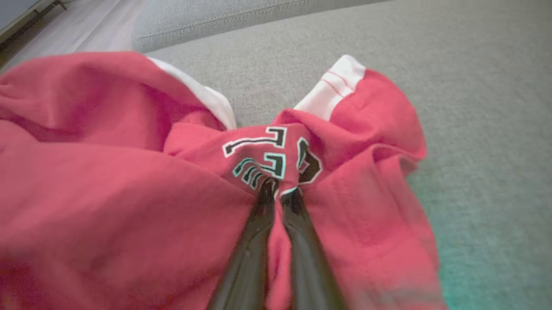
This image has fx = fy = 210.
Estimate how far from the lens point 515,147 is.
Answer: roughly 9.9 centimetres
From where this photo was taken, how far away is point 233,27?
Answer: roughly 34.6 centimetres
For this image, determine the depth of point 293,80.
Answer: roughly 15.1 centimetres
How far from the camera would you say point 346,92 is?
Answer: roughly 11.7 centimetres
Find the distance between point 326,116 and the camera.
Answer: roughly 11.4 centimetres
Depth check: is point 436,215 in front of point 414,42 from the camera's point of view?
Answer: yes
